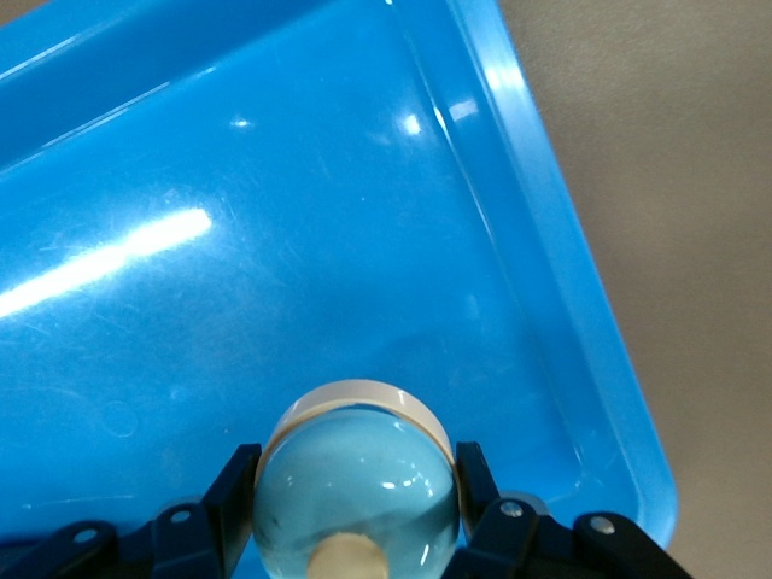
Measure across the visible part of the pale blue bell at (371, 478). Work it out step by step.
Real size ≈ 5.6 cm
Edge pixels: (255, 478), (458, 478)
Apparent size = 458 − 255 = 203 px
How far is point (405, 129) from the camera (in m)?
0.172
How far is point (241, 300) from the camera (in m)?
0.186
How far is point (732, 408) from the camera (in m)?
0.195
